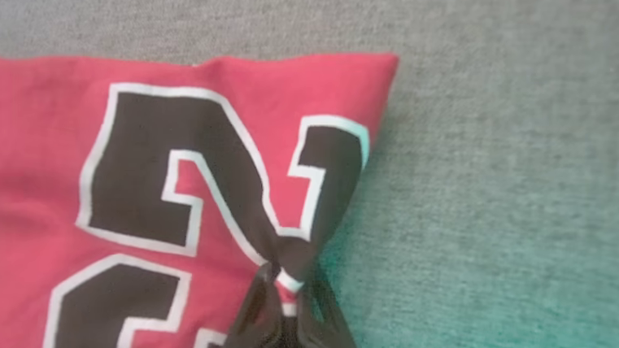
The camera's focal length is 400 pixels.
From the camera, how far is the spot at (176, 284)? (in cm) 8.9
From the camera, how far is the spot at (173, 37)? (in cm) 14.5
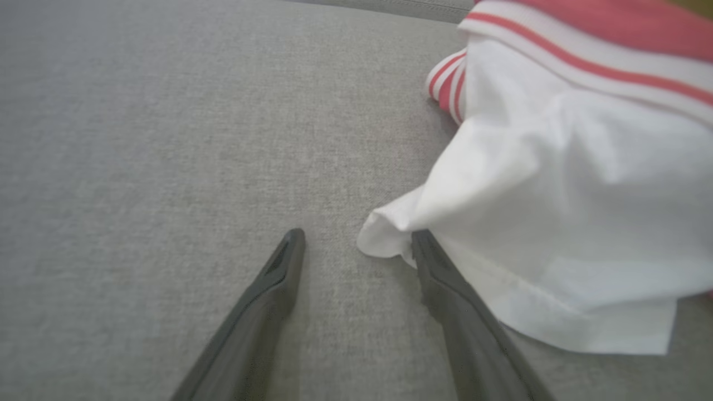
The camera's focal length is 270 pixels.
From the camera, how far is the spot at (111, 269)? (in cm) 8.7
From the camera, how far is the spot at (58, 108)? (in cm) 12.2
